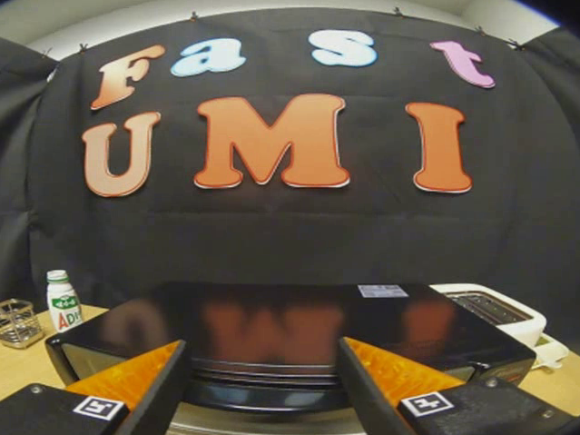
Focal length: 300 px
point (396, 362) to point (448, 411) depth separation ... 5.4 centimeters
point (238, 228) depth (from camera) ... 67.7 centimeters
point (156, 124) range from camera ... 68.0 centimeters
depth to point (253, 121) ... 64.5 centimeters
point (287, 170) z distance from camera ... 64.9 centimeters
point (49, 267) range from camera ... 77.0 centimeters
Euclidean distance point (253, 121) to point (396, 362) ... 63.6 centimeters
